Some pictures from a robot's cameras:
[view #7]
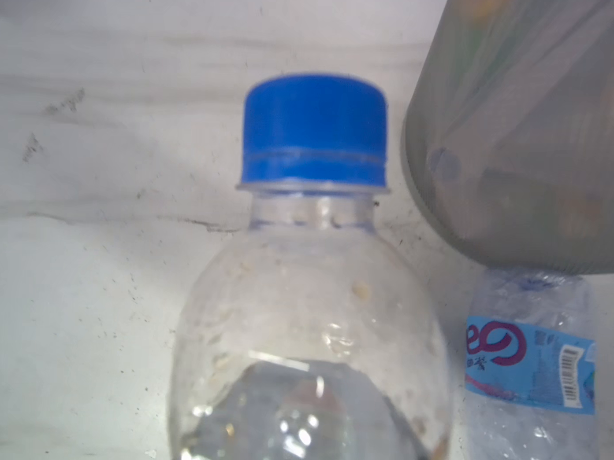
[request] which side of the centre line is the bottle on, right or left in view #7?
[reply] right
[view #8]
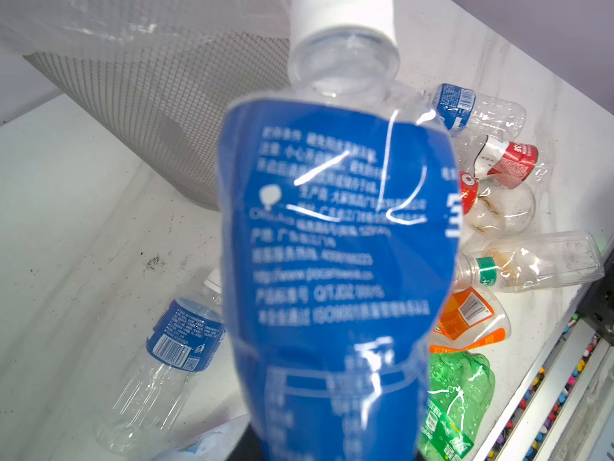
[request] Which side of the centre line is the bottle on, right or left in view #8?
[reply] left
